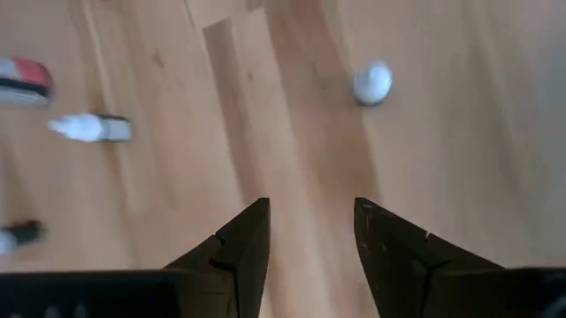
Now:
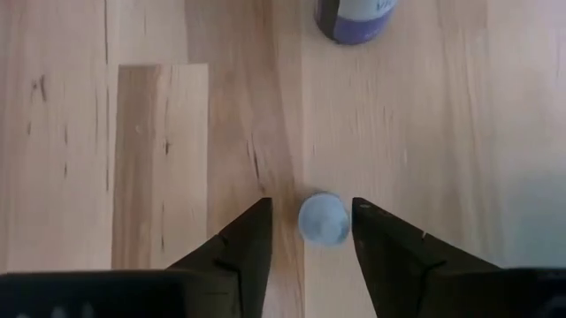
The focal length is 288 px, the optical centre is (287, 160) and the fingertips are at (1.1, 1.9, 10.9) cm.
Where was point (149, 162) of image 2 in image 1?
[240, 91]
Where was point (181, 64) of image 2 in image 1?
[244, 11]
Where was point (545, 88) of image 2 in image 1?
out of view
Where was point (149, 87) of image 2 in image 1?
[226, 36]
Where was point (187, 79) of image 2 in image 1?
[251, 22]
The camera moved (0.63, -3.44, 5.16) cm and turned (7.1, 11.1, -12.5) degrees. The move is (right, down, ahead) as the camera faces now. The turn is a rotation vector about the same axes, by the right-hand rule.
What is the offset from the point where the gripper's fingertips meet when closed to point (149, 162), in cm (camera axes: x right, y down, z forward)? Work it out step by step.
Match in image 1: (240, 91)
Lens distortion: small
Without the rotation = (240, 91) rotated by (-7.1, -11.1, 12.5) degrees = (195, 111)
Disparity in y = 111 - 162 = -51 px
Pixels from centre = 111 - 160 = -49 px
Depth = (focal length × move down - pixels from centre × move ahead) / disparity = (288 × (-3.44) - (-49) × 5.16) / (-51) = (-990.72 - (-252.84)) / (-51) = -737.88 / (-51) = 14.5 cm
Right of the camera = (x - centre x) × depth / focal length = (149 - 287) × 14.5 / 288 = -6.9 cm
Down from the camera = (y - centre y) × depth / focal length = (162 - 160) × 14.5 / 288 = 0.1 cm
From the fingertips = (right, down, depth) - fingertips = (-6.9, 0.1, 14.5) - (1.1, 1.9, 10.9) = (-8.0, -1.8, 3.6) cm
Is that point where the fingertips would close? no
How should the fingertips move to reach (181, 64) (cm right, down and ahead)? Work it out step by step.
Match in image 1: (244, 11)
Lens distortion: small
Without the rotation = (244, 11) rotated by (-7.1, -11.1, 12.5) degrees = (219, 38)
Disparity in x = 219 - 181 = 38 px
Pixels from centre = 219 - 287 = -68 px
Depth = (focal length × move right - pixels from centre × move ahead) / disparity = (288 × 0.63 - (-68) × 5.16) / 38 = (181.44 - (-350.88)) / 38 = 532.32 / 38 = 14.0 cm
Right of the camera = (x - centre x) × depth / focal length = (181 - 287) × 14.0 / 288 = -5.2 cm
Down from the camera = (y - centre y) × depth / focal length = (64 - 160) × 14.0 / 288 = -4.7 cm
From the fingertips = (right, down, depth) - fingertips = (-5.2, -4.7, 14.0) - (1.1, 1.9, 10.9) = (-6.3, -6.6, 3.1) cm
Is that point where the fingertips would close? no
